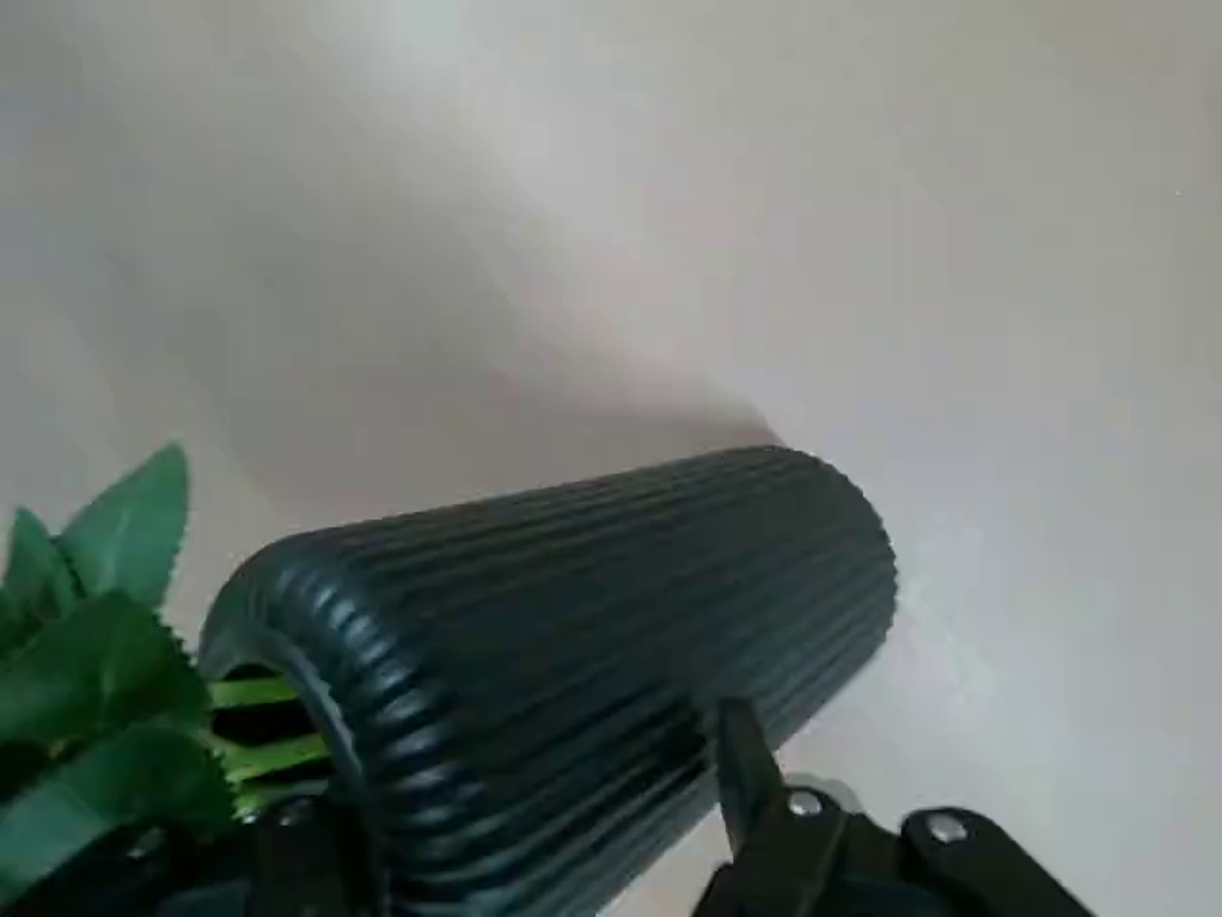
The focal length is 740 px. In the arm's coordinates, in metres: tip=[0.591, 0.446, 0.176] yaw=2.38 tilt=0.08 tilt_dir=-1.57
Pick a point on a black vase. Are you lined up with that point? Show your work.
Black vase: at (611, 650)
Going straight down, the gripper lands at: (573, 720)
Gap right in the image: about 0.010 m
Gap up in the image: about 0.023 m
Image right, in the arm's axes = (cos(yaw), sin(yaw)) = (cos(2.38), sin(2.38)) = (-0.724, 0.690)
Image up, in the arm's axes = (-sin(yaw), cos(yaw)) = (-0.690, -0.724)
Move = gap right * image right + gap up * image up = 0.010 * (-0.724, 0.690) + 0.023 * (-0.690, -0.724) = (-0.023, -0.010) m
Goal = tip + move = (0.591, 0.446) + (-0.023, -0.010) = (0.568, 0.436) m
Length of the move = sqrt((-0.023)^2 + (-0.010)^2) = 0.025 m
Lined up (within 0.02 m)? 0.025 >= 0.02, so no
